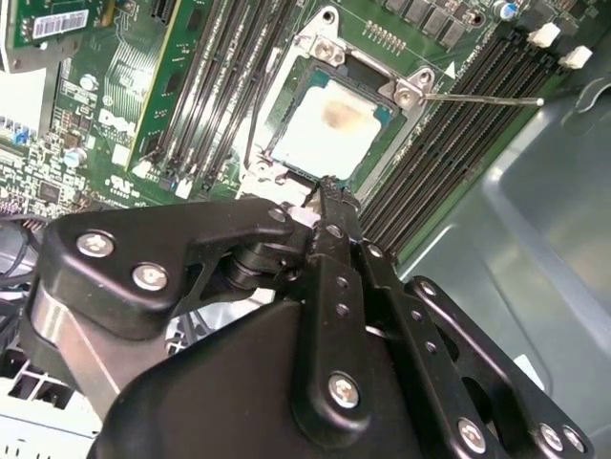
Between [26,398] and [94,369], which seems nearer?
[94,369]

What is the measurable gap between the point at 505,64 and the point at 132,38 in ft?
0.591

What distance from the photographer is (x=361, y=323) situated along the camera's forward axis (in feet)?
0.268

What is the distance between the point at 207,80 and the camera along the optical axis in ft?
0.616

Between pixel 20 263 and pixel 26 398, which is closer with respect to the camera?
pixel 26 398

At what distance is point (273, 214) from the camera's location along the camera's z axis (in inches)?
4.51

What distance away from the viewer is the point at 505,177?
207 millimetres

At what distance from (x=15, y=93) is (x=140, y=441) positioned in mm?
207

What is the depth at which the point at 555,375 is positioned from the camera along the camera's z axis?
0.453 ft

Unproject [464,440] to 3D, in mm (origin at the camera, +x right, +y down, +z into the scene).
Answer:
(27, 36, 64)

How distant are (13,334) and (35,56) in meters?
0.162

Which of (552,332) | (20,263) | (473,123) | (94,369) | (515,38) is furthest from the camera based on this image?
(20,263)

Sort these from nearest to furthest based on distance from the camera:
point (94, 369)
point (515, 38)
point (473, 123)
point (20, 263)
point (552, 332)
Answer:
1. point (94, 369)
2. point (552, 332)
3. point (515, 38)
4. point (473, 123)
5. point (20, 263)

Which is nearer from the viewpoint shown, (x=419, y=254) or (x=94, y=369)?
(x=94, y=369)

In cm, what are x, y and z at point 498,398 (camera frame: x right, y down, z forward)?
(4.8, 4.2, 9.3)

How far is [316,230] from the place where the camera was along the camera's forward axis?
12.2 cm

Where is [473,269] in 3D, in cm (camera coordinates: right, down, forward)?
(8.9, 2.2, 19.9)

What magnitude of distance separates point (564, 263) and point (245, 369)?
14.8 cm

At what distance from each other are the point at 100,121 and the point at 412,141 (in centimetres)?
17.0

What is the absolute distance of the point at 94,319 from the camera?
0.066 metres

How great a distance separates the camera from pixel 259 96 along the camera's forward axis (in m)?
0.193

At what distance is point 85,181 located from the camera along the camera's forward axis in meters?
0.223

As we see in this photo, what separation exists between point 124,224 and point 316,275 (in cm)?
4.4
